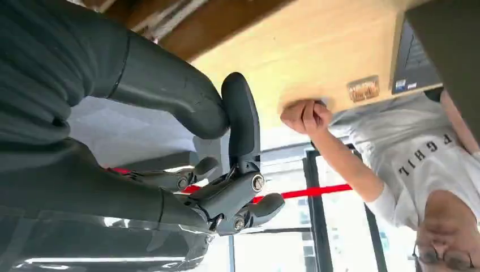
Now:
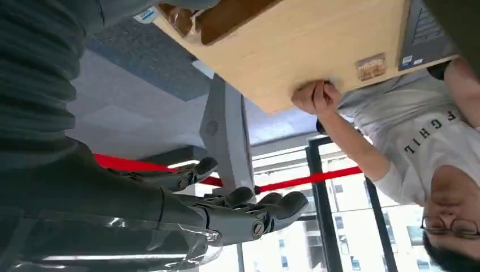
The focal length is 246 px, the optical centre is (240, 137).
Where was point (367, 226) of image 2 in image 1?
[362, 241]
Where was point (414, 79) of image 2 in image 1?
[411, 99]
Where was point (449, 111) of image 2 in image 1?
[445, 135]
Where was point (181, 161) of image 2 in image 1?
[177, 166]
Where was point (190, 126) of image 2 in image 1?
[187, 131]
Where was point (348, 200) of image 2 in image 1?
[344, 213]
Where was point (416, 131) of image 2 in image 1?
[411, 152]
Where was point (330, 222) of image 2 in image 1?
[325, 233]
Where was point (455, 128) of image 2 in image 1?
[451, 153]
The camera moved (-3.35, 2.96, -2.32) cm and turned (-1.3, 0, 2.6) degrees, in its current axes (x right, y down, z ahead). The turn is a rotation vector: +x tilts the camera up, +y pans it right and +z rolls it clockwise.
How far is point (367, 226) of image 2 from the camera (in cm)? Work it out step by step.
In image 1: (362, 241)
Lens distortion: small
Corrected for the turn = (362, 241) rotated by (1.3, 0, -2.6) degrees = (365, 229)
Shift in y = 229 - 226 = 3 px, too small to triangulate
Depth by eye ≈ 306.6 cm
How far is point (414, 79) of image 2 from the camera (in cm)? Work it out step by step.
In image 1: (411, 99)
Lens distortion: small
Corrected for the turn = (411, 99) rotated by (1.3, 0, -2.6) degrees = (410, 86)
Shift in y = 86 - 79 = 7 px, too small to triangulate
Depth by eye ≈ 87.2 cm
